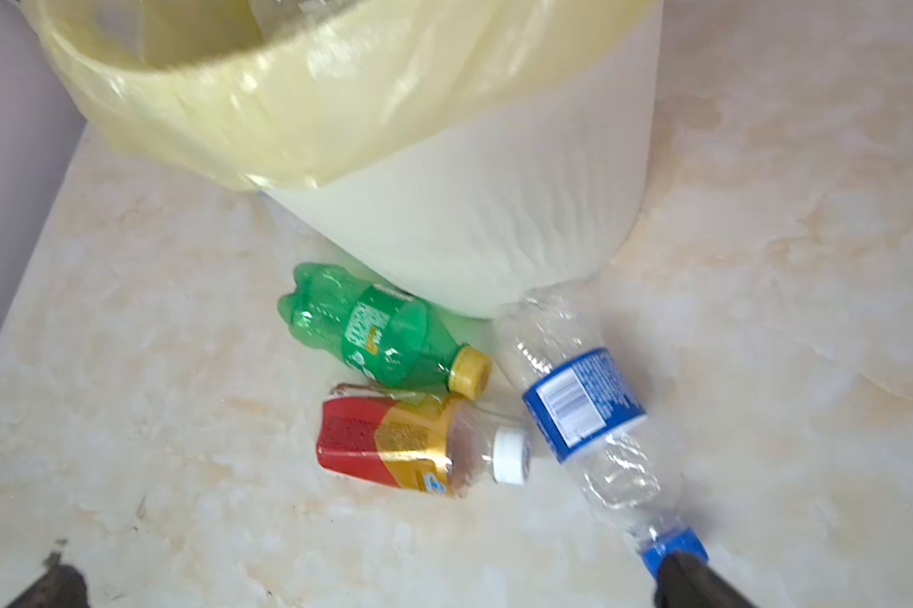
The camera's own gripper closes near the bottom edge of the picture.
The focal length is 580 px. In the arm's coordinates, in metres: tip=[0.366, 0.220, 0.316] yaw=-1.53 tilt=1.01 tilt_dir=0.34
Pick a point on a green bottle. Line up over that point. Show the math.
Green bottle: at (380, 328)
Going straight down, the gripper lands at: (586, 577)
Error right in the image ≈ -0.100 m
Error up in the image ≈ 0.139 m
Image right, in the arm's axes = (cos(yaw), sin(yaw)) = (cos(-1.53), sin(-1.53)) = (0.041, -0.999)
Image up, in the arm's axes = (-sin(yaw), cos(yaw)) = (0.999, 0.041)
Move = error right × image right + error up × image up = -0.100 × (0.041, -0.999) + 0.139 × (0.999, 0.041) = (0.135, 0.106) m
Goal = tip + move = (0.366, 0.220) + (0.135, 0.106) = (0.501, 0.326) m
Distance to move = √(0.135² + 0.106²) = 0.172 m
Lined up already (within 0.02 m)? 0.172 ≥ 0.02, so no
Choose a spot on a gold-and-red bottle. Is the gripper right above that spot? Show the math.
Gold-and-red bottle: at (403, 439)
Going straight down, the gripper lands at: (586, 577)
Error right in the image ≈ -0.089 m
Error up in the image ≈ 0.072 m
Image right, in the arm's axes = (cos(yaw), sin(yaw)) = (cos(-1.53), sin(-1.53)) = (0.041, -0.999)
Image up, in the arm's axes = (-sin(yaw), cos(yaw)) = (0.999, 0.041)
Move = error right × image right + error up × image up = -0.089 × (0.041, -0.999) + 0.072 × (0.999, 0.041) = (0.068, 0.092) m
Goal = tip + move = (0.366, 0.220) + (0.068, 0.092) = (0.434, 0.312) m
Distance to move = √(0.068² + 0.092²) = 0.114 m
Lined up (within 0.02 m)? 0.114 ≥ 0.02, so no
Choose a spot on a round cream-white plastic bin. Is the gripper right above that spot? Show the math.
Round cream-white plastic bin: at (500, 209)
Going straight down, the gripper lands at: (586, 577)
Error right in the image ≈ 0.006 m, ignoring height (the point only appears left of the landing spot because of the viewpoint)
Error up in the image ≈ 0.140 m
Image right, in the arm's axes = (cos(yaw), sin(yaw)) = (cos(-1.53), sin(-1.53)) = (0.041, -0.999)
Image up, in the arm's axes = (-sin(yaw), cos(yaw)) = (0.999, 0.041)
Move = error right × image right + error up × image up = 0.006 × (0.041, -0.999) + 0.140 × (0.999, 0.041) = (0.140, 0.000) m
Goal = tip + move = (0.366, 0.220) + (0.140, 0.000) = (0.506, 0.220) m
Distance to move = √(0.140² + 0.000²) = 0.140 m
Lined up (within 0.02 m)? 0.140 ≥ 0.02, so no
